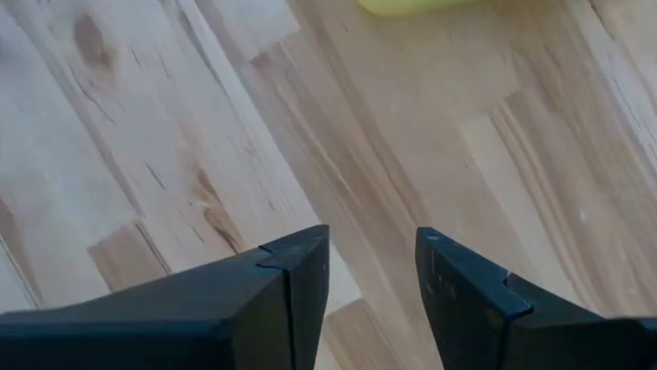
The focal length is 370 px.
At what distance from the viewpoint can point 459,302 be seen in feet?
0.243

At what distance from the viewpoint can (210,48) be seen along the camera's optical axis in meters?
0.210

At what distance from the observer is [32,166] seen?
23.0 centimetres

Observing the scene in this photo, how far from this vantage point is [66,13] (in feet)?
0.723

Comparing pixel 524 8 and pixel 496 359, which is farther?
pixel 524 8

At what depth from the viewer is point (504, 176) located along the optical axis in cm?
19.2

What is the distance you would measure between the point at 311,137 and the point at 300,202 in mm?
37

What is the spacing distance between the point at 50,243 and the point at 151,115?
0.103 metres

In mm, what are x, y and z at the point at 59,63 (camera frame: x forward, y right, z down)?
(223, -160, -73)

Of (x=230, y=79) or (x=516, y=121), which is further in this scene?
(x=230, y=79)

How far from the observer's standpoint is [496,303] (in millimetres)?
62

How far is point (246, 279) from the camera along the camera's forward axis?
6.2cm

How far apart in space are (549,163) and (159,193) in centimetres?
21.8

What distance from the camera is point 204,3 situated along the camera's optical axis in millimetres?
209

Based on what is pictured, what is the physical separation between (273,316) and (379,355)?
174 millimetres

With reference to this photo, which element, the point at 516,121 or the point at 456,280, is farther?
the point at 516,121

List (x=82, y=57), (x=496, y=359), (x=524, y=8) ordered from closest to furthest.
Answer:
(x=496, y=359) < (x=524, y=8) < (x=82, y=57)

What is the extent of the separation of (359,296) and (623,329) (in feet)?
0.587

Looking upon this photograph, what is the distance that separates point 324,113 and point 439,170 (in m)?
0.070

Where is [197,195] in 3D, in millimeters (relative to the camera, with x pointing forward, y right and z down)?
(217, -76, 6)

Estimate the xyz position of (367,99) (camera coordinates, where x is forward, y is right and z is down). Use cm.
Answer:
(20.0, 2.2, -4.6)

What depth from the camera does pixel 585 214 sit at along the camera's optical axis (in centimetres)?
18.8

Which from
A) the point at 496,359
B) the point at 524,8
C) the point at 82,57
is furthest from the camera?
the point at 82,57
